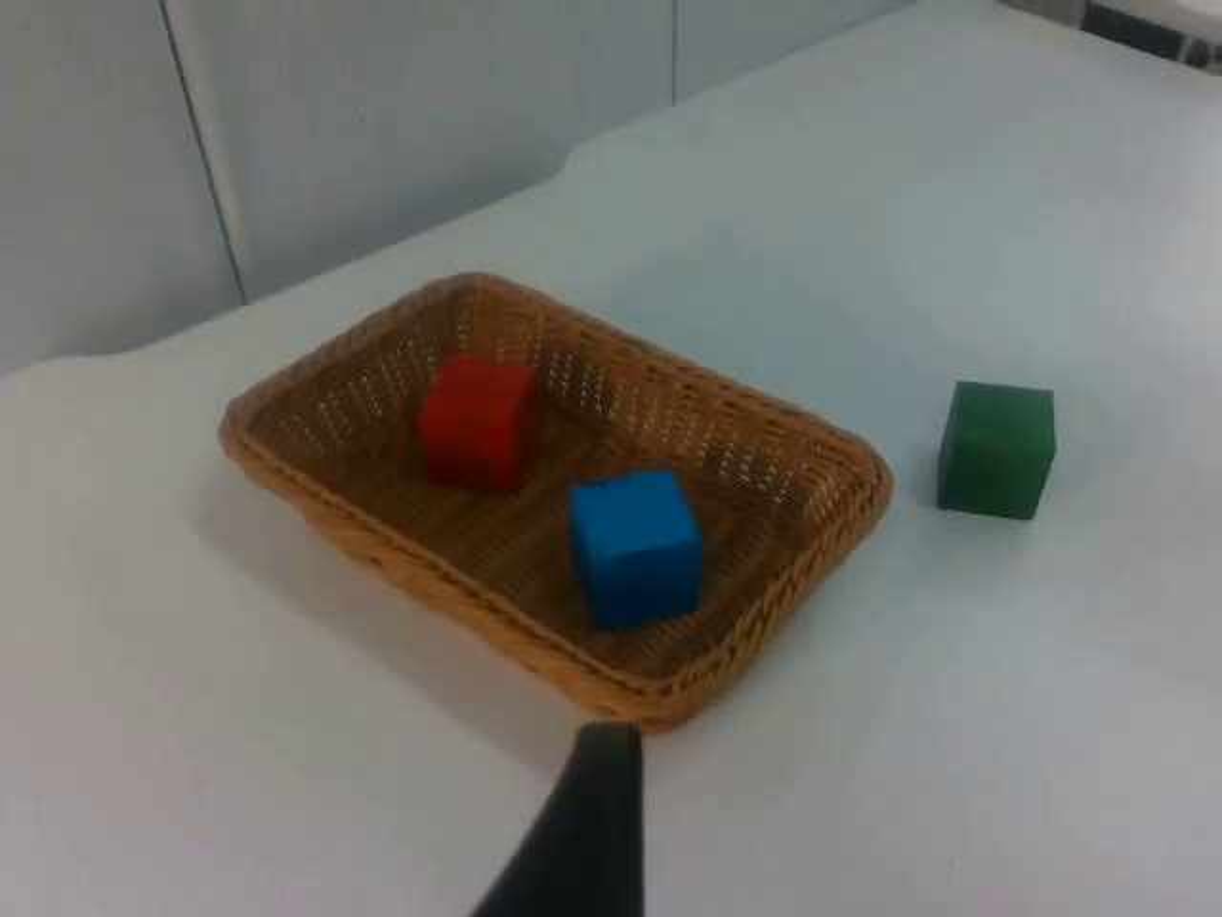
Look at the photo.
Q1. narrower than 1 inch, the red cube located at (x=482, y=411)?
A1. No

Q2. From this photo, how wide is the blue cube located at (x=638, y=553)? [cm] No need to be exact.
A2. 6

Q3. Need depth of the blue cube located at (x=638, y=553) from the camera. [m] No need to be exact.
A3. 0.51

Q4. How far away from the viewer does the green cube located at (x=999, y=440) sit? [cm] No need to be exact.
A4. 59

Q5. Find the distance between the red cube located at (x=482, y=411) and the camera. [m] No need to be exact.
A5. 0.59

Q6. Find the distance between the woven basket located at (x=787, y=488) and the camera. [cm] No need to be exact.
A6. 58

